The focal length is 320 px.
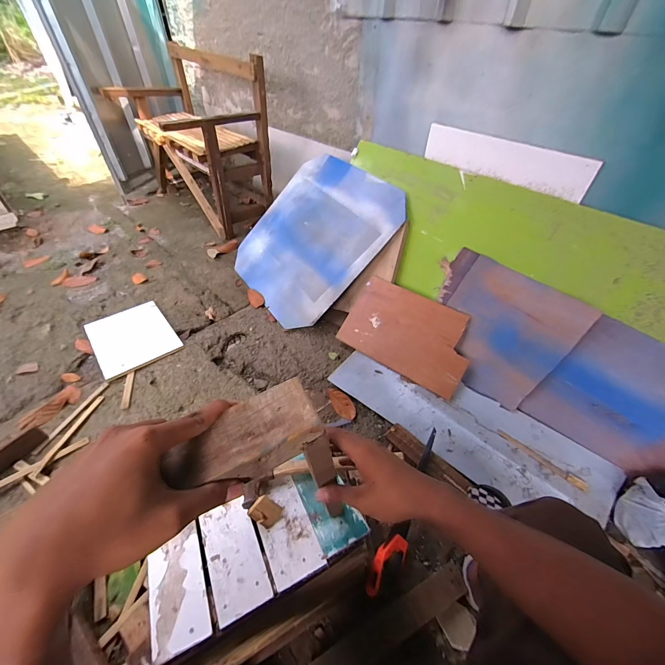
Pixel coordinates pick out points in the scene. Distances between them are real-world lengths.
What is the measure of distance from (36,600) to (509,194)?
1.40 m

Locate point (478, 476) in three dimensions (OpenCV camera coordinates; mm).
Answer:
(443, 438, 959)

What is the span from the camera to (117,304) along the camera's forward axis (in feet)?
5.06

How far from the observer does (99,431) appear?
3.414 ft

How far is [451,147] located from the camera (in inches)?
50.30

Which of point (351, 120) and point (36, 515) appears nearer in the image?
point (36, 515)

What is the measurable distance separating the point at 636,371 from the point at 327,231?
1.24 metres

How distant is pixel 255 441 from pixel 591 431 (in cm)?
117.6

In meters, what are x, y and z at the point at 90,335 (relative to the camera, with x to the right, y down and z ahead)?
(-1.032, 0.015, 1.350)

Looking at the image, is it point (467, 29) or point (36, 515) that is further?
point (467, 29)

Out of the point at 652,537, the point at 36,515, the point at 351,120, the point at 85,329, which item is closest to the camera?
the point at 36,515

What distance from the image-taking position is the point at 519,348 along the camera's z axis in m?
1.09

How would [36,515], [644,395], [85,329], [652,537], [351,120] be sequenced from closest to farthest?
[36,515] < [652,537] < [644,395] < [85,329] < [351,120]

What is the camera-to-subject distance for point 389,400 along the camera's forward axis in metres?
1.12

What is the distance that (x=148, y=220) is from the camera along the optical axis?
2.20m

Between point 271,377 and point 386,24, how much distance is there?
1.45 metres

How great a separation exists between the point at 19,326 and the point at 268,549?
1.61m

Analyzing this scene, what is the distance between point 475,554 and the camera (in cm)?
32.8

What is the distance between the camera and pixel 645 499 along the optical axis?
34.11 inches

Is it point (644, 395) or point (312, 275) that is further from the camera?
point (312, 275)

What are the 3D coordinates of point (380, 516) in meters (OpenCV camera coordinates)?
(0.052, 0.203, 0.348)

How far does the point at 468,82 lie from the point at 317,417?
1376 millimetres

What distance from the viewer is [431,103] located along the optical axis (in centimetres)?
125.4
